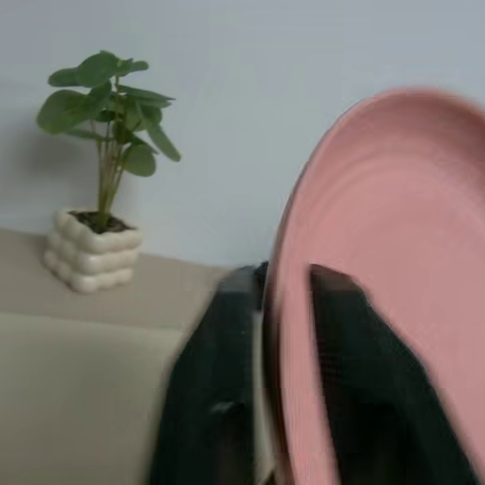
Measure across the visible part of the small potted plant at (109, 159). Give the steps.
Actual size ≈ 27.3 cm
Edges: (103, 50), (116, 283)
Size in the image = √((116 − 103)² + (283 − 50)²) = 233 px
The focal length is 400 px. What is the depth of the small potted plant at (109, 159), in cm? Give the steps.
Depth = focal length × actual size ÷ size in the image = 400 × 27.3 ÷ 233 = 46.9 cm
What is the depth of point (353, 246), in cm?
13.8
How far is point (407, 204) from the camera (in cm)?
15.8
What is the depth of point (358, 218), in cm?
14.2
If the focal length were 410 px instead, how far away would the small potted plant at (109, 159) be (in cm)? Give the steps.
Depth = focal length × actual size ÷ size in the image = 410 × 27.3 ÷ 233 = 48.0 cm
